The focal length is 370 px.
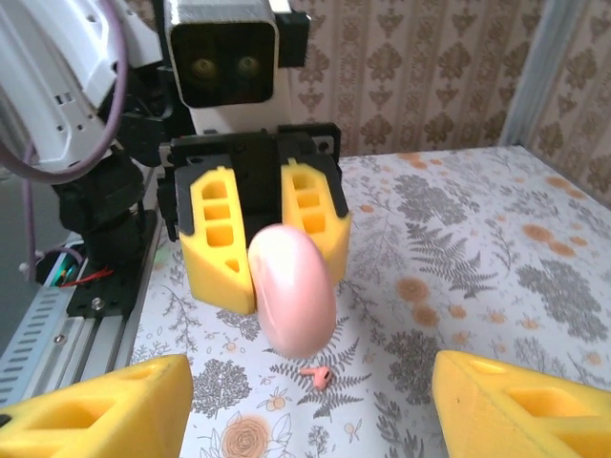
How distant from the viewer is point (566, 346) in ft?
1.288

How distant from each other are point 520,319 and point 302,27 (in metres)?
0.407

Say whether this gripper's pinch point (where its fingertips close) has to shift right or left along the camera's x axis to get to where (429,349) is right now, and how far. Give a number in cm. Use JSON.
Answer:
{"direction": "right", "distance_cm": 12.5}

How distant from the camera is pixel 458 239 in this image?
0.533 m

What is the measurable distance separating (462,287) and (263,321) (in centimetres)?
38.7

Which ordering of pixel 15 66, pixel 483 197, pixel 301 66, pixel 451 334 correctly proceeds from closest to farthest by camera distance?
pixel 301 66
pixel 15 66
pixel 451 334
pixel 483 197

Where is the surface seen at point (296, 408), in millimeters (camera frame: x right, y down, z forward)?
(-11, 165, 339)

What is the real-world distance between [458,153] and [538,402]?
0.755 metres

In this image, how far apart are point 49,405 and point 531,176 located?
77.8 cm

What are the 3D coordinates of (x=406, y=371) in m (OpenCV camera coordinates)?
(0.098, 0.143, 0.370)

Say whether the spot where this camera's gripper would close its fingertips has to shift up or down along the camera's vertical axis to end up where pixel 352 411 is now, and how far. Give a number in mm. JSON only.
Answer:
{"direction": "down", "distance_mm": 131}

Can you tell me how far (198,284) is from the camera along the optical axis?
155 mm

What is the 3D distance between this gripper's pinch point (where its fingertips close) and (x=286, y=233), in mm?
52

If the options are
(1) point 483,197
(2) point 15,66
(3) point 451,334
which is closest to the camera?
(2) point 15,66

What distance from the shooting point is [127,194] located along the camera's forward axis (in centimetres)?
42.3

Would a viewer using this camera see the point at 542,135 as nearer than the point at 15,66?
No

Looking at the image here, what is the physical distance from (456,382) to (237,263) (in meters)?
0.090

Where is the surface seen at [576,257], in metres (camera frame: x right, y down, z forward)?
(0.368, 0.039, 0.506)

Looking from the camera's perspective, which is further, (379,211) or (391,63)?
(391,63)

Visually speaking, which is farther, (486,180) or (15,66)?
(486,180)

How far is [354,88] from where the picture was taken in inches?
28.80

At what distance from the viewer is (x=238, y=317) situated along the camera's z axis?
422 millimetres

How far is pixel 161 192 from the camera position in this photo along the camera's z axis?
0.198m

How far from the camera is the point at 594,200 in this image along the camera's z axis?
618 millimetres

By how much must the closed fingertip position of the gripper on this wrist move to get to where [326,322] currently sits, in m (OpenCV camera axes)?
(0.005, -0.005, 0.030)

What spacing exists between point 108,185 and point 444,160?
0.589m

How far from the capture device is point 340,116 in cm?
76.2
